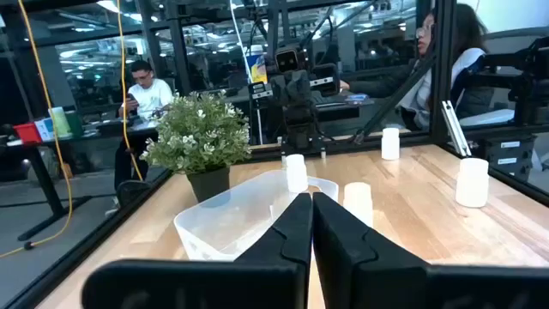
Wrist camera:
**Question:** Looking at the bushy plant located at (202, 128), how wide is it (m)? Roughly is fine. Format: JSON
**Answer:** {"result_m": 0.16}

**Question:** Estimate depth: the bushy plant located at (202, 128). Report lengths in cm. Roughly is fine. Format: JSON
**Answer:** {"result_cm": 47}

